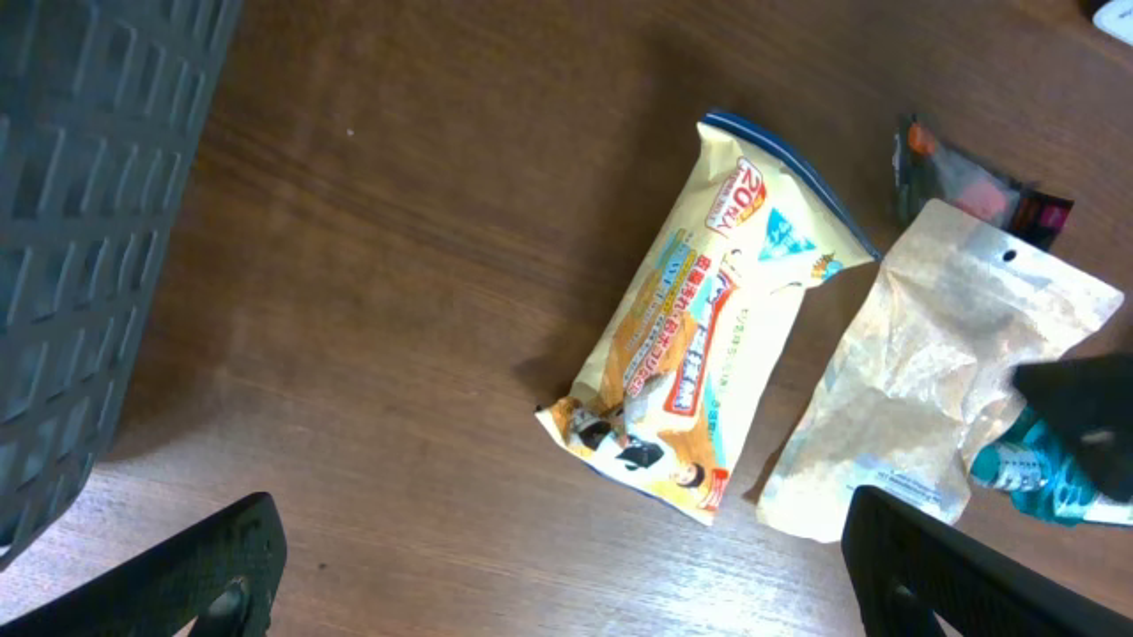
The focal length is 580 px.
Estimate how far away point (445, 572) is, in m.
0.351
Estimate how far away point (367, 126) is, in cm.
30.5
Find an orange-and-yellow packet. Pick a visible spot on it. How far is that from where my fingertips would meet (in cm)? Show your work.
Where the fingertips would meet: at (563, 522), depth ≈ 9.5 cm
Orange-and-yellow packet: at (762, 236), depth ≈ 30.6 cm
Ahead = object depth - fingertip depth = 30.6 - 9.5 = 21.1 cm
Right of the fingertips ≈ 10.4 cm
Down from the fingertips ≈ -7.8 cm
Total distance = sqrt(ahead^2 + right^2 + down^2) = sqrt(21.1^2 + 10.4^2 + (-7.8)^2) = 24.8 cm
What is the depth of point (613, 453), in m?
0.302
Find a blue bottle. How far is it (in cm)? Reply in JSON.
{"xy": [1024, 466], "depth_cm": 37.0}
